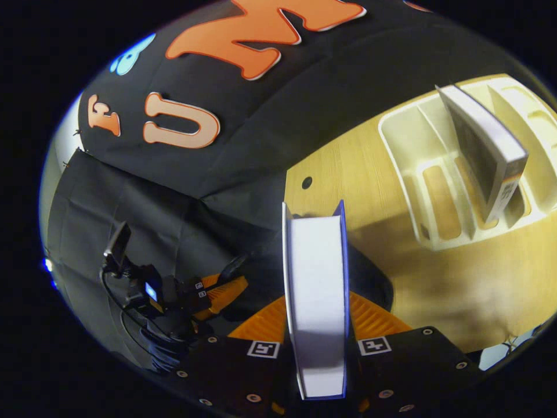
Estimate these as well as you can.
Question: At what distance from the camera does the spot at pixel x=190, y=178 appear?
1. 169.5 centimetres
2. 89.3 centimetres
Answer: 2

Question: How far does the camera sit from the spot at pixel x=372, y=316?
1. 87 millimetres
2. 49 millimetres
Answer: 1

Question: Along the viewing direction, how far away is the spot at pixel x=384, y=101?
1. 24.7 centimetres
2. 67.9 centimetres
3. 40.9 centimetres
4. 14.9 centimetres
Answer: 3

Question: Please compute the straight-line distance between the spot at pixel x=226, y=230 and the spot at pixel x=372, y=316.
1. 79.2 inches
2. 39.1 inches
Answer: 2

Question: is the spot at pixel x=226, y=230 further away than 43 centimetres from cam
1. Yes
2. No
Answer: 1

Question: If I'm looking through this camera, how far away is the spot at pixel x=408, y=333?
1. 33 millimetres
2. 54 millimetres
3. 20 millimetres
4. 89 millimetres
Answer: 2

